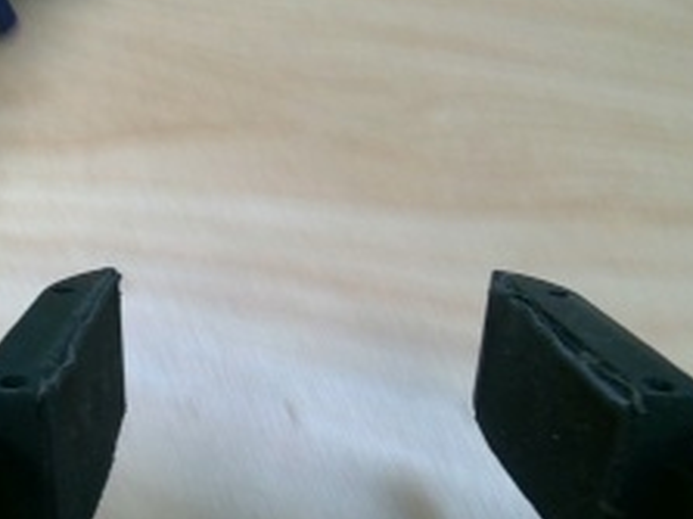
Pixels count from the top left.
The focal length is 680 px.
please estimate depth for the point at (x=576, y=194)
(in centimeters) 17.0 centimeters
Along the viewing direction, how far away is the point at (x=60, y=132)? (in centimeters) 16.5 centimeters
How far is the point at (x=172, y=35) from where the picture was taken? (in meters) 0.193 meters
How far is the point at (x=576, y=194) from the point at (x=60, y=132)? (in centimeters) 12.7 centimeters
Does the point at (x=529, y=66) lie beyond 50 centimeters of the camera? no
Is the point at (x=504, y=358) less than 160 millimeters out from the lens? yes
